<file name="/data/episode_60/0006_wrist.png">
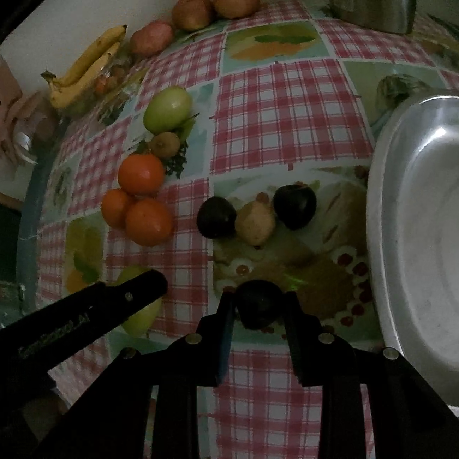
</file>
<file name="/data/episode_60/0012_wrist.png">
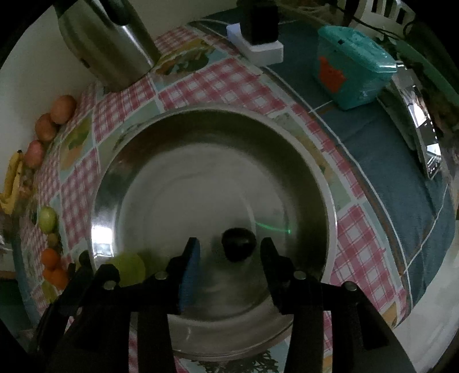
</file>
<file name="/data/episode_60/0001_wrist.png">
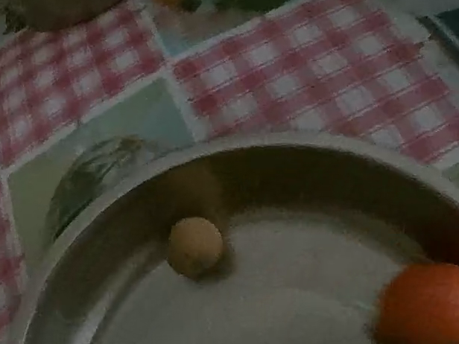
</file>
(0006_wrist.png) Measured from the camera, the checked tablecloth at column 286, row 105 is 150 millimetres away.
